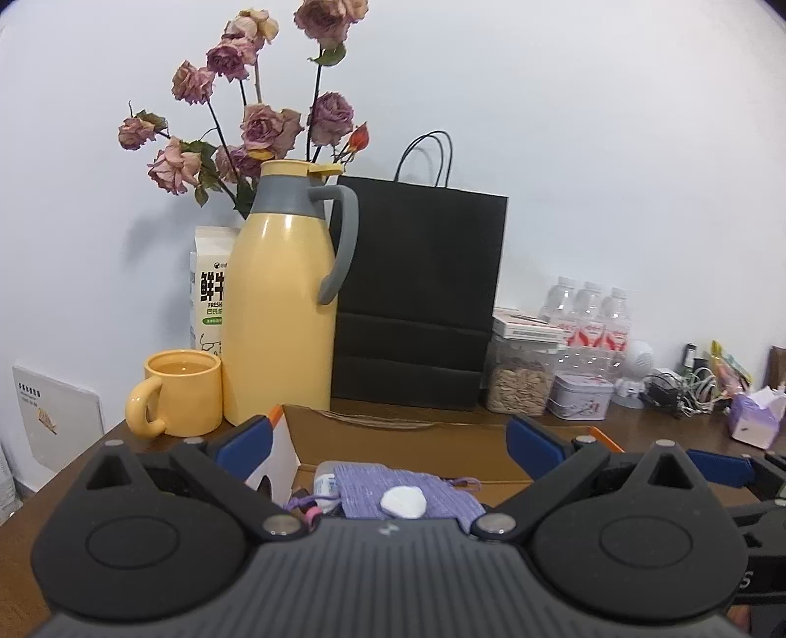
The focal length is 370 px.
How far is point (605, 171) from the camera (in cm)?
59.3
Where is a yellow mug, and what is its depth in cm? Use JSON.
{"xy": [178, 393], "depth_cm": 34.5}
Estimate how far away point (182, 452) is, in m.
0.08
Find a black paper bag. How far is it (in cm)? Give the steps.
Location: (416, 298)
Opposite edges: (398, 403), (423, 186)
Size in the image = sqrt((423 - 398)^2 + (403 - 186)^2) = 218 px
True size ≈ 32.5 cm
Depth = focal length * true size / size in the image = 370 * 32.5 / 218 = 55.2 cm
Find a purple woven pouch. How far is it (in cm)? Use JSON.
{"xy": [361, 484], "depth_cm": 23.1}
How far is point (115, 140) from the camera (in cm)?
55.1
